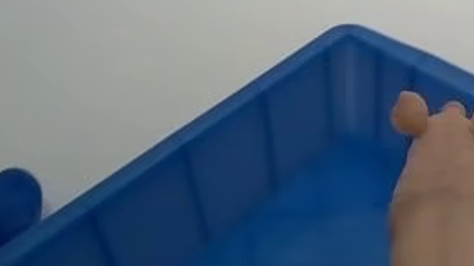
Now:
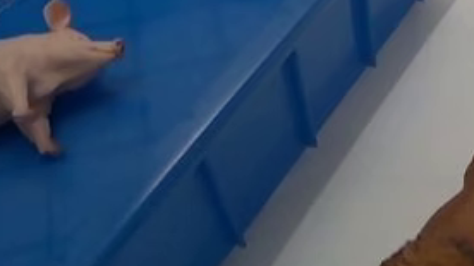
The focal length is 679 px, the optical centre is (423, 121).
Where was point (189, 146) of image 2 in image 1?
out of view
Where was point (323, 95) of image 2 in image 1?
out of view
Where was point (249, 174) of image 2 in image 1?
out of view
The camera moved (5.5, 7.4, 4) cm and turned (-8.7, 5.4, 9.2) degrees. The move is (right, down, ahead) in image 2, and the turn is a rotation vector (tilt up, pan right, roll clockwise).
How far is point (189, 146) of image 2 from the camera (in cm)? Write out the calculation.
Same point in image 1: out of view, so can't triangulate
Depth ≈ 17.4 cm
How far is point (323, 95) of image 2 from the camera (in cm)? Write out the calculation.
Same point in image 1: out of view, so can't triangulate
Depth ≈ 25.4 cm
